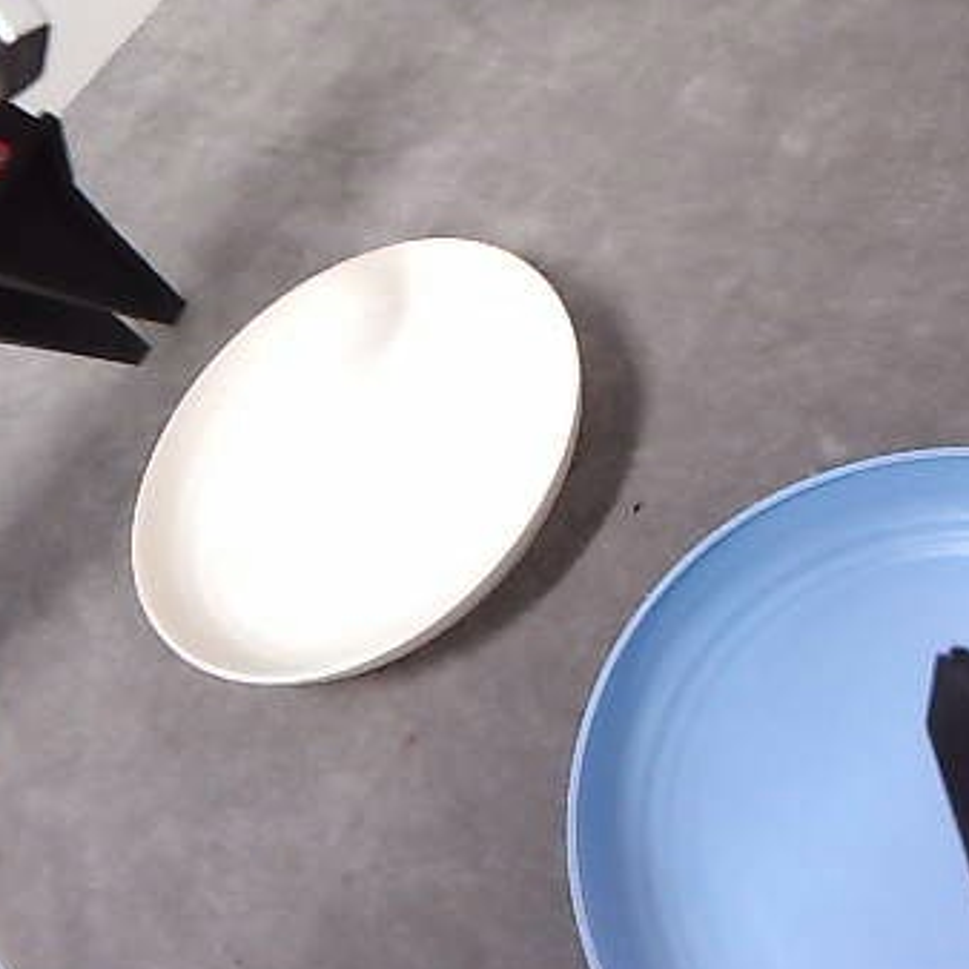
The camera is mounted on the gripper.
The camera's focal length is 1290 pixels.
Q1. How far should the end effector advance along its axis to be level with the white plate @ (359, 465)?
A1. 35.9 cm.

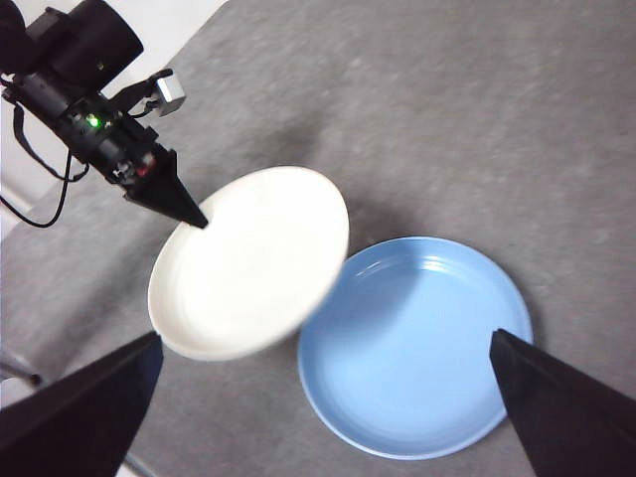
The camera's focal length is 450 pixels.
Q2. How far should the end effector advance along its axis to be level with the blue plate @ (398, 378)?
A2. 21.5 cm.

